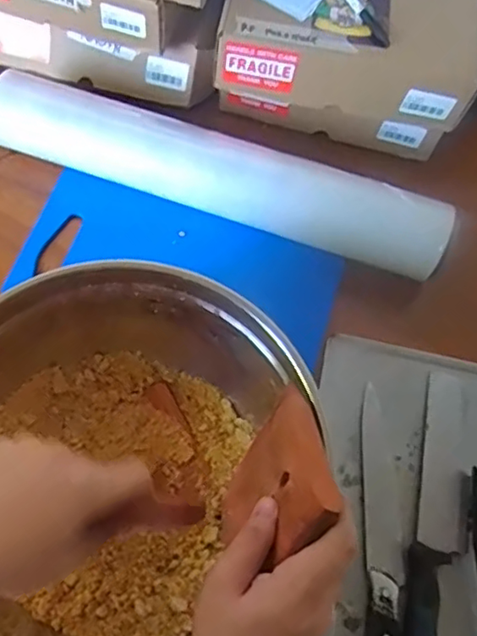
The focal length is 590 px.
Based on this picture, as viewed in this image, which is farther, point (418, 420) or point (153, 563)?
point (418, 420)

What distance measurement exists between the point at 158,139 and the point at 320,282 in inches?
9.11

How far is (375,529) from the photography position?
56.4 centimetres

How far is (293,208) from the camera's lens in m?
0.648

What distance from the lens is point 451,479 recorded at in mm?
594

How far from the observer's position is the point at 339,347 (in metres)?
0.638

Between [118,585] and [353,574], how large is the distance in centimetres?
21.7

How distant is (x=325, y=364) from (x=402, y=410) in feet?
0.297

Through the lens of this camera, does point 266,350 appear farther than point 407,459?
No

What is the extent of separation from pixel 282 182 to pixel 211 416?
265 millimetres

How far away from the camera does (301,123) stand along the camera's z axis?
72.8 cm

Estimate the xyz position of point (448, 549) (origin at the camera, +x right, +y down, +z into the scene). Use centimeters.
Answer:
(19.3, 21.5, 55.7)

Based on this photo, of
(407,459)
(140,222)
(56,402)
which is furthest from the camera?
(140,222)

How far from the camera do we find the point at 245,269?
2.156ft

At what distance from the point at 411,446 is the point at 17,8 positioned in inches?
25.29

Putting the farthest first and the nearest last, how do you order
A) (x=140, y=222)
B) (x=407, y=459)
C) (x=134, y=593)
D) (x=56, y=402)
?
(x=140, y=222) > (x=407, y=459) > (x=56, y=402) > (x=134, y=593)

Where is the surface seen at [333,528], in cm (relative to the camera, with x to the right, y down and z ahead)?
(5.4, 12.1, 34.1)

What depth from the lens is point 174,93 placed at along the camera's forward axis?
71.9 cm

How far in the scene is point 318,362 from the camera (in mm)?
627

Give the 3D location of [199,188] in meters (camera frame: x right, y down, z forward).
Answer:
(-0.044, -0.140, 0.649)

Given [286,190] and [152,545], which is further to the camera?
[286,190]

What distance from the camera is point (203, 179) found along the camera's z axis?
64.7 centimetres

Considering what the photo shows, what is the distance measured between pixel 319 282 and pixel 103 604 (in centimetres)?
37.9
